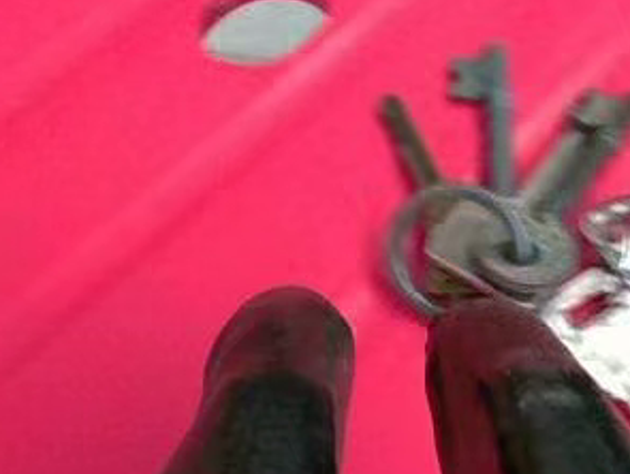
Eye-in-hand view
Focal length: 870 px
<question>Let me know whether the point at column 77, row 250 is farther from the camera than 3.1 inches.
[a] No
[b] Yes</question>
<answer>b</answer>
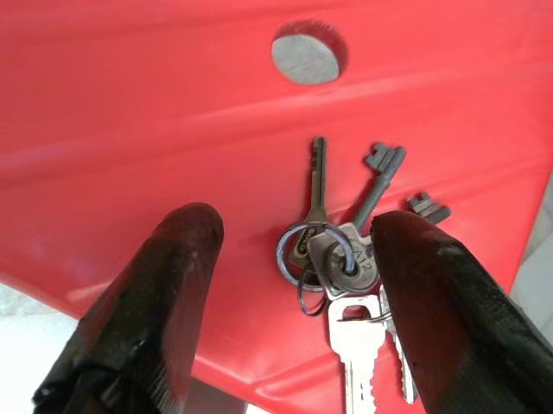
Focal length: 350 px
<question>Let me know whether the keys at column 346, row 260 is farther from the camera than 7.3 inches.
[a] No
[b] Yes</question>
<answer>a</answer>
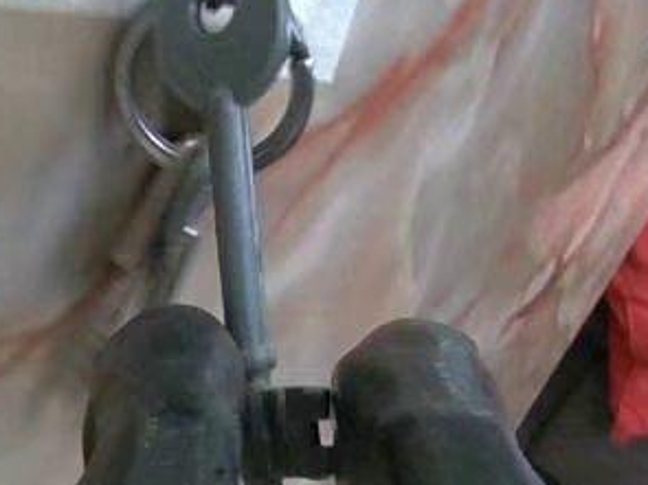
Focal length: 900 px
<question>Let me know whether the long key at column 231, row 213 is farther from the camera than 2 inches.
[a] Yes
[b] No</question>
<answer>a</answer>
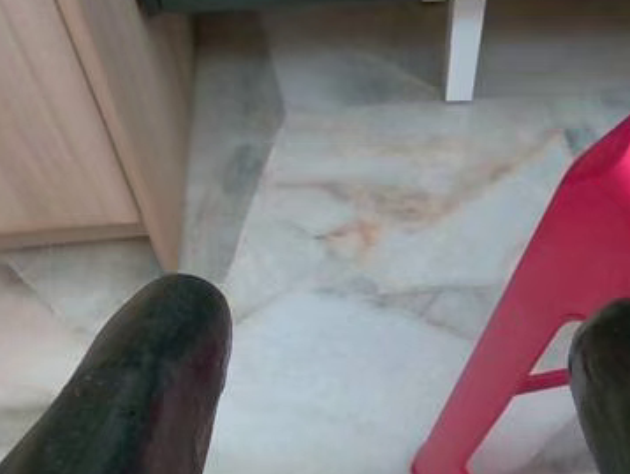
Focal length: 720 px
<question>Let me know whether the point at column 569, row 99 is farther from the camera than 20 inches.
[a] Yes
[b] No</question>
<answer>a</answer>
